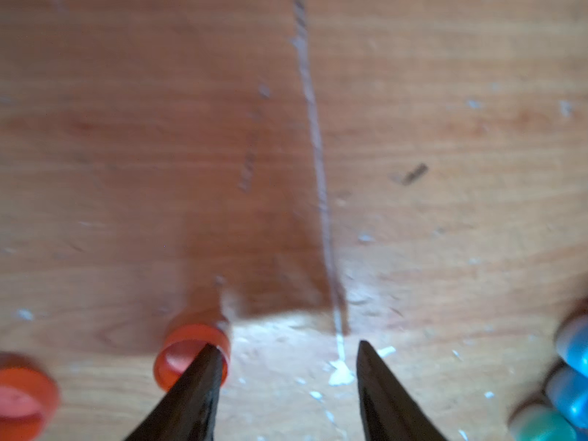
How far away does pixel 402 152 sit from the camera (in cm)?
8.5

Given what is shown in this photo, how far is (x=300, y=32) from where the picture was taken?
7.0 cm

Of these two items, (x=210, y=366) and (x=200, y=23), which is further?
(x=210, y=366)

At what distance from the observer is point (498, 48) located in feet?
0.26

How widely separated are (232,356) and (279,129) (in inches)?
3.24

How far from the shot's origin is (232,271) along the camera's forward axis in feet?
0.29

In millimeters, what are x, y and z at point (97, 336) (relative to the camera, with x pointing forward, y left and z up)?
(86, 70, -39)

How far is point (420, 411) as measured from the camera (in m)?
0.07

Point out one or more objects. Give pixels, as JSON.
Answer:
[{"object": "orange cap", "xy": [192, 358]}]

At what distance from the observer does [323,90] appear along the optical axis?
0.247ft

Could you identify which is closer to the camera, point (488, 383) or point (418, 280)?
point (418, 280)

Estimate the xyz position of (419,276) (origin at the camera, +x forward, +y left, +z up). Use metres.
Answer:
(0.102, -0.050, -0.021)

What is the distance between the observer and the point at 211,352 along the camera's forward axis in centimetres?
8.9

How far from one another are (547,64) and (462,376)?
0.413 feet

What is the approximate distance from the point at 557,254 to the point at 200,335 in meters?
0.15

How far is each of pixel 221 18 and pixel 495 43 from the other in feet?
0.28

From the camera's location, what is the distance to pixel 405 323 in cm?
10.8
